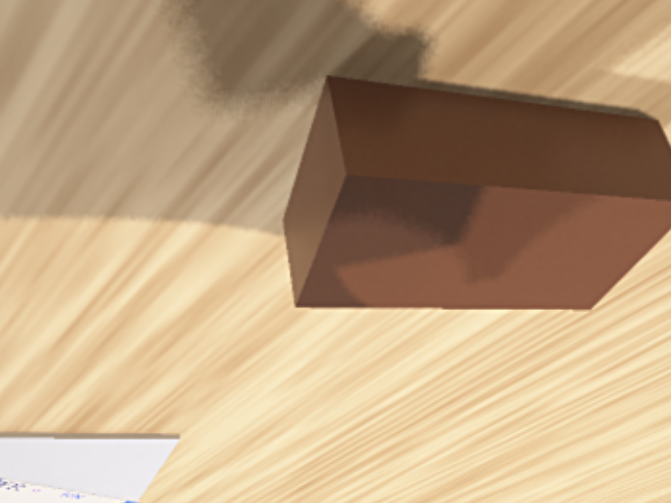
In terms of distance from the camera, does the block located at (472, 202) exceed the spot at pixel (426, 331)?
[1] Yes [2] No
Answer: [2]
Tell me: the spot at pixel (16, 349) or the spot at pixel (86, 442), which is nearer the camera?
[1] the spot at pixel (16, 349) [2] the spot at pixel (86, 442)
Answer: [1]
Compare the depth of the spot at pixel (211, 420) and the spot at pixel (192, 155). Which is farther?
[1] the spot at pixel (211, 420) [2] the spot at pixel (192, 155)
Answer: [1]
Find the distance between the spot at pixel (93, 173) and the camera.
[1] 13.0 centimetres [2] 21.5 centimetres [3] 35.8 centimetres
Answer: [1]
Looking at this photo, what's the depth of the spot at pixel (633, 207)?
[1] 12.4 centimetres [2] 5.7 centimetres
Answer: [1]
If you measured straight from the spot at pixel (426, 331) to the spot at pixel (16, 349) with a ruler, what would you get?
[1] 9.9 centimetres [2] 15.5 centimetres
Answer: [1]
